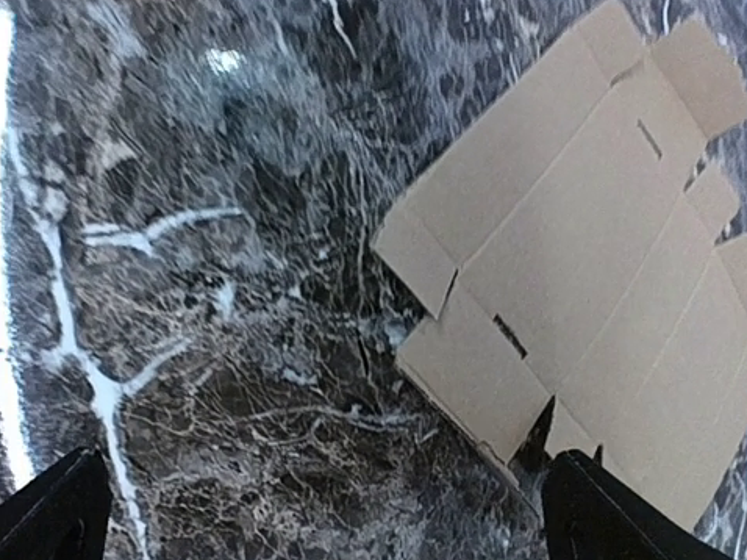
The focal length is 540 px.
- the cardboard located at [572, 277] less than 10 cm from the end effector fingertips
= nope
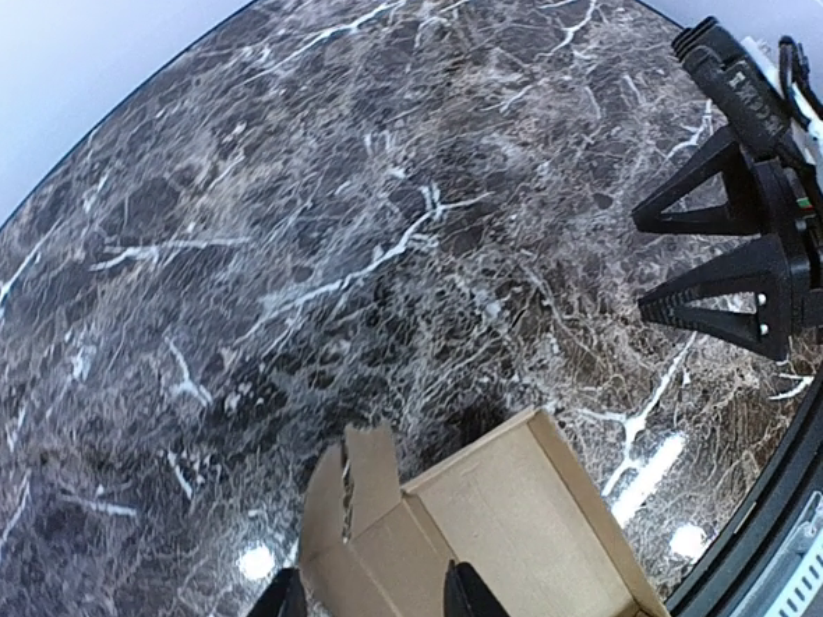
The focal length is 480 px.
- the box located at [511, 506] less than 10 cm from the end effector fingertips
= nope
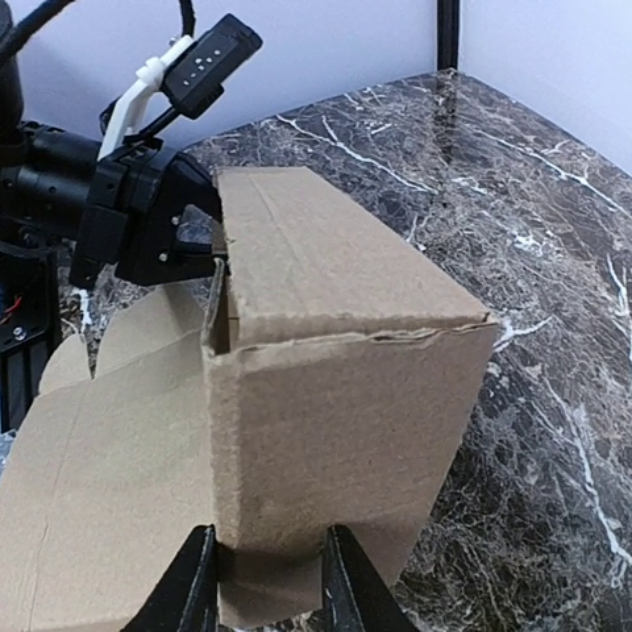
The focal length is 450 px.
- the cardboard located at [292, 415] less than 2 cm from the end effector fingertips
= nope
